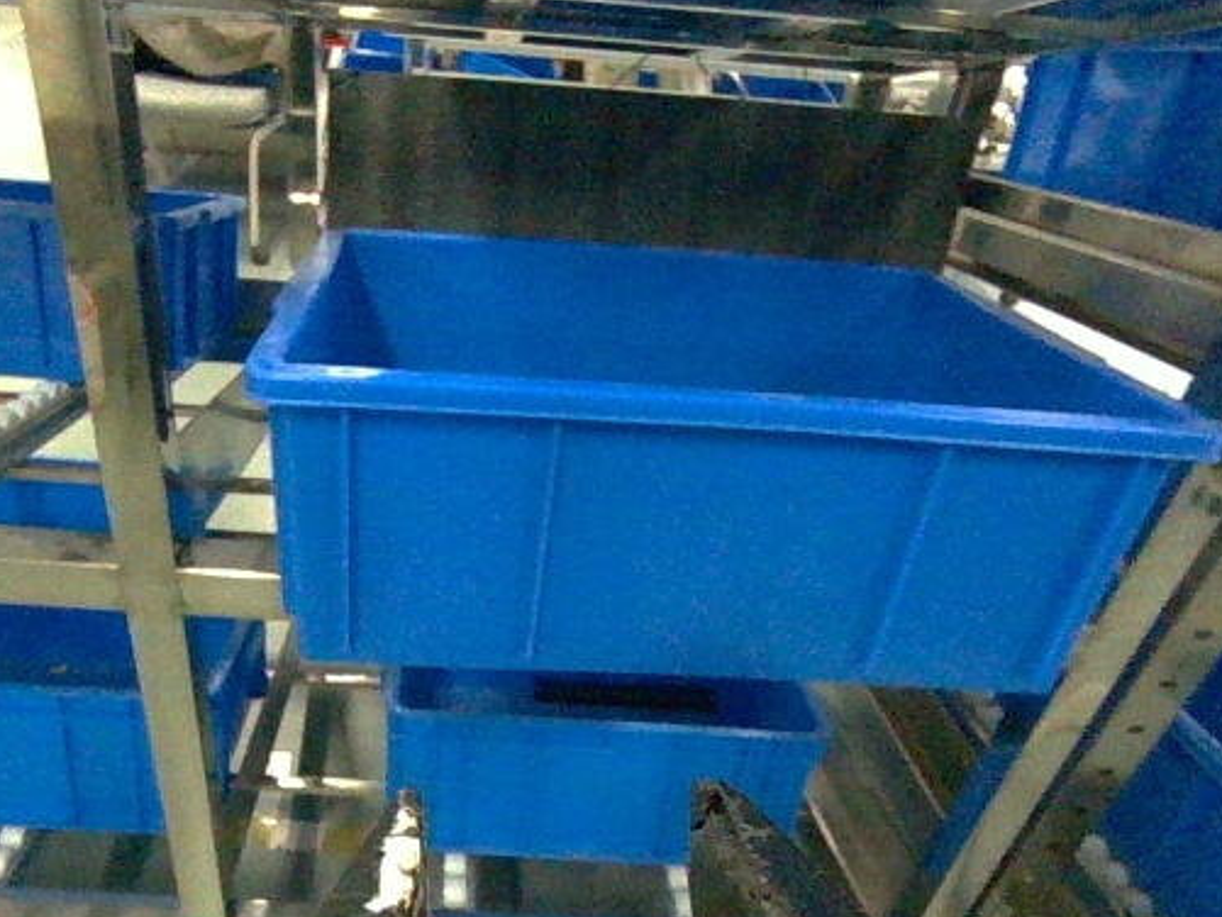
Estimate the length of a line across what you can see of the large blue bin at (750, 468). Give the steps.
True span ~ 42.1 cm
Opposite edges: (274, 441), (1160, 493)
Span in the image = sqrt((1160 - 274)**2 + (493 - 441)**2) = 888 px
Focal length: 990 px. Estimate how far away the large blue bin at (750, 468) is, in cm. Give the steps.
Distance from the camera = focal length * true span / span in the image = 990 * 42.1 / 888 = 46.9 cm
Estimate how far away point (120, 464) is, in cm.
54.7
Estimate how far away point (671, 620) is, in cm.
49.8
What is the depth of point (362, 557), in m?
0.48
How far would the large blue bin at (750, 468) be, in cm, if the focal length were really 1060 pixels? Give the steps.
Distance from the camera = focal length * true span / span in the image = 1060 * 42.1 / 888 = 50.3 cm
